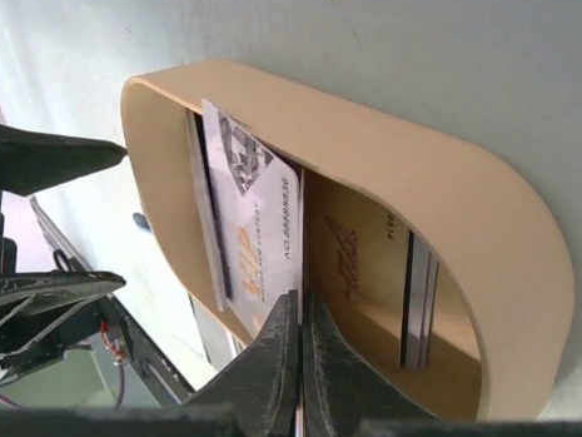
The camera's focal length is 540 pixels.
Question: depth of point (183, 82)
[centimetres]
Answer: 18.9 centimetres

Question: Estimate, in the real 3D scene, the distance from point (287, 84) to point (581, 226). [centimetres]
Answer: 10.2 centimetres

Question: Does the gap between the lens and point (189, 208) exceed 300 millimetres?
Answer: no

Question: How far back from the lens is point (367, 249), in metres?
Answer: 0.189 metres

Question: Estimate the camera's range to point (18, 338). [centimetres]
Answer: 26.1 centimetres

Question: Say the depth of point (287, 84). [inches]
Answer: 7.2 inches

